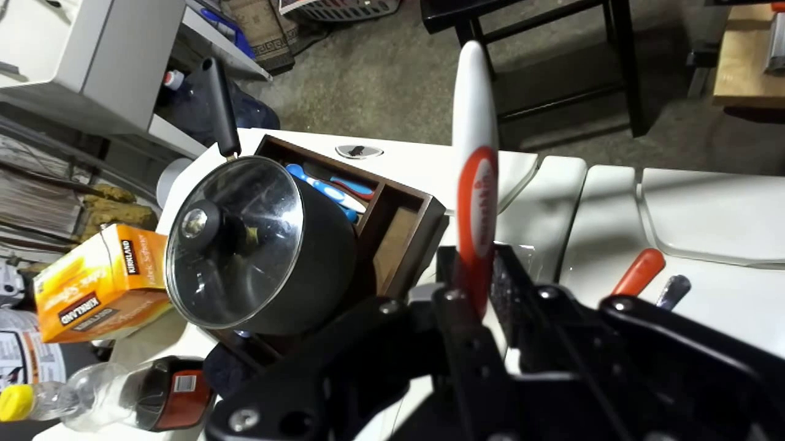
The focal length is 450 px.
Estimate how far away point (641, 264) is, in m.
0.46
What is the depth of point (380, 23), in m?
2.07
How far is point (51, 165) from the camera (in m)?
1.82
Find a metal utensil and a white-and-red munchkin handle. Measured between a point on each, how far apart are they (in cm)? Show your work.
Metal utensil: pixel (677, 286), depth ≈ 44.9 cm
White-and-red munchkin handle: pixel (475, 135), depth ≈ 15.0 cm
Offset in the image plane ≈ 27.0 cm
Depth offset = 44.9 − 15.0 = 29.9 cm
Distance = √(offset in the image plane² + depth offset²) = √(27.0² + 29.9²) = 40.3 cm
